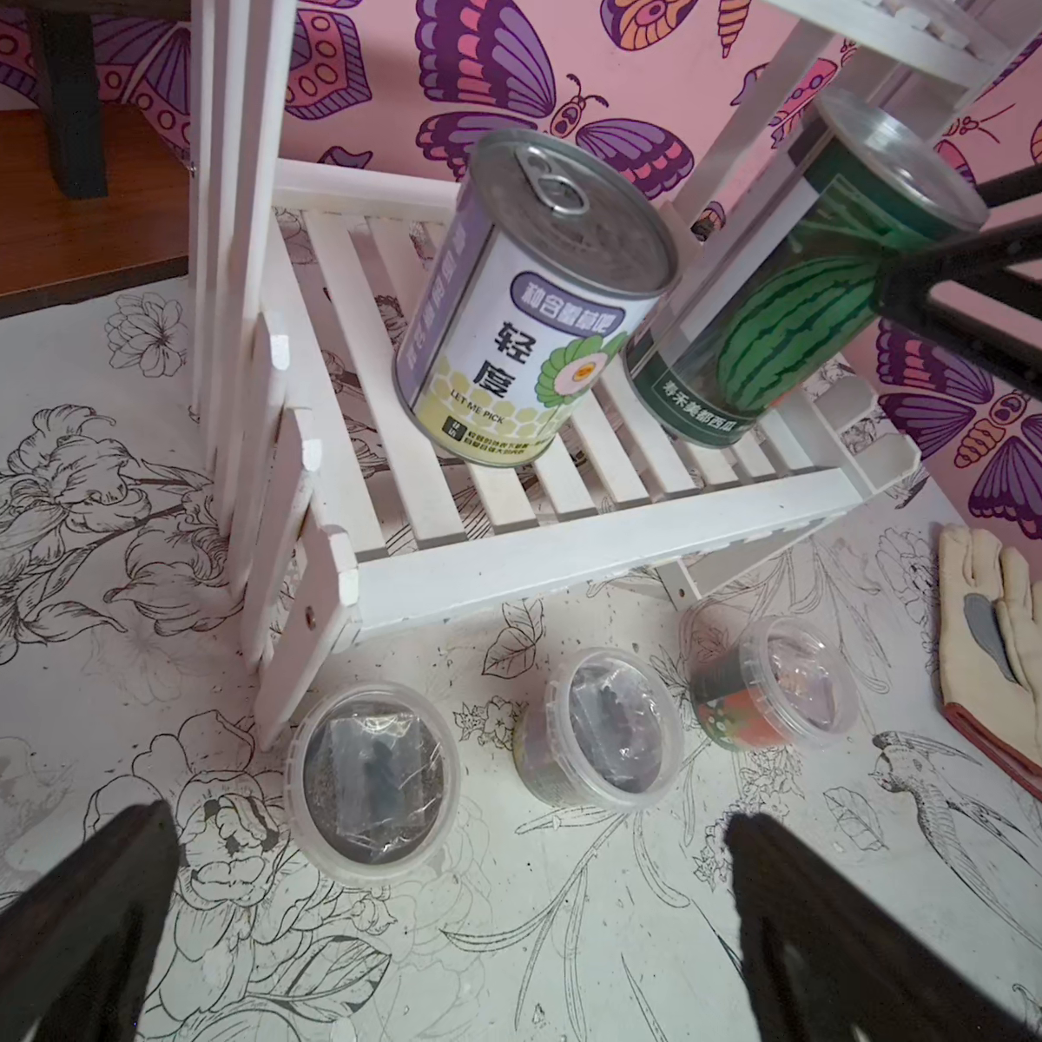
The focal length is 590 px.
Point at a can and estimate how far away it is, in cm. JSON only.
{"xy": [557, 266], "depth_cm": 16.4}
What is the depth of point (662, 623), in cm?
39.8
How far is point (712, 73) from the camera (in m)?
0.57
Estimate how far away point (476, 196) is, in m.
0.17
